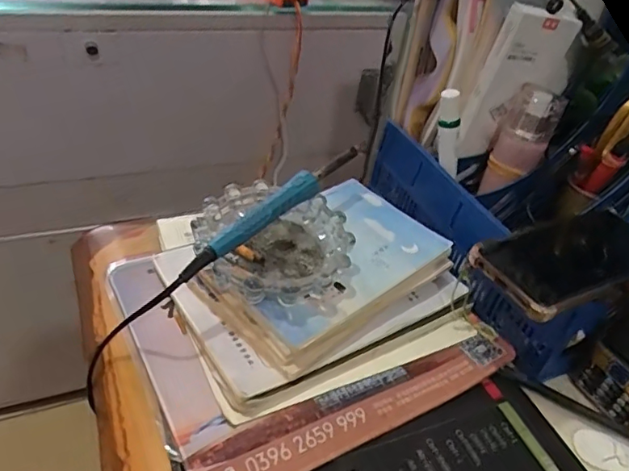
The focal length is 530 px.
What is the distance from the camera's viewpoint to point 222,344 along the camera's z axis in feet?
1.419

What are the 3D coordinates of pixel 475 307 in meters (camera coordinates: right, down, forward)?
(0.155, 0.069, 0.509)

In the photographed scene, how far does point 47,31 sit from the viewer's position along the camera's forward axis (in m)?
0.733

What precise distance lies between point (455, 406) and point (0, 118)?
0.778m

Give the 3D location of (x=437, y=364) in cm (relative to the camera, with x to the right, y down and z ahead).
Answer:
(10.7, 11.3, 46.6)

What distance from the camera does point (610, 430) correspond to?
44.4 centimetres

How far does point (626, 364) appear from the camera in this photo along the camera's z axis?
42.5cm

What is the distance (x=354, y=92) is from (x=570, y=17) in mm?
555

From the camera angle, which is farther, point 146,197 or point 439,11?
point 146,197

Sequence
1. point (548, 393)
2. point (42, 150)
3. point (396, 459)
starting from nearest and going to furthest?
1. point (396, 459)
2. point (548, 393)
3. point (42, 150)

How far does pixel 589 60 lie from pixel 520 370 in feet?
1.032

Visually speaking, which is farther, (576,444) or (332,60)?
(332,60)

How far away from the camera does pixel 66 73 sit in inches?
32.14

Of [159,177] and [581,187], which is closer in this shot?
[581,187]

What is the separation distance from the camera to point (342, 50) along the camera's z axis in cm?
94.4

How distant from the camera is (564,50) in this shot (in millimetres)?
505

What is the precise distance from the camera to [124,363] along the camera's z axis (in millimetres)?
437

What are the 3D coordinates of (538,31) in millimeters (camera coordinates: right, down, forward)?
(202, -185, 480)

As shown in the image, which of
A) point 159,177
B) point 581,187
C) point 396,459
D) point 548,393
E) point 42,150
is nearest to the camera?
point 396,459

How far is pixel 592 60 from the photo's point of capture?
1.739 ft

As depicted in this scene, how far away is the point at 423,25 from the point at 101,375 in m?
0.453

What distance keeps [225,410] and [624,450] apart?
0.322m

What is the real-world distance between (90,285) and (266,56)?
559 millimetres
